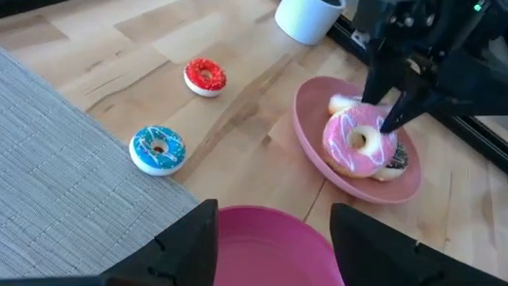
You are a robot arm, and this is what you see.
Would shifting the red donut seen at column 205, row 75 to the left, in the camera's view, reduce its clearance from the pink-frosted donut seen at column 355, row 123?

No

If a box is put right beside the blue donut seen at column 157, row 145 on its left-hand side in the picture, is it horizontally closer to the pink-frosted donut seen at column 355, row 123 than the blue donut seen at column 157, row 145 is?

No

Which direction of camera yaw, right or left, would take the red plate seen at column 394, row 191 farther from the middle of the image?

Left

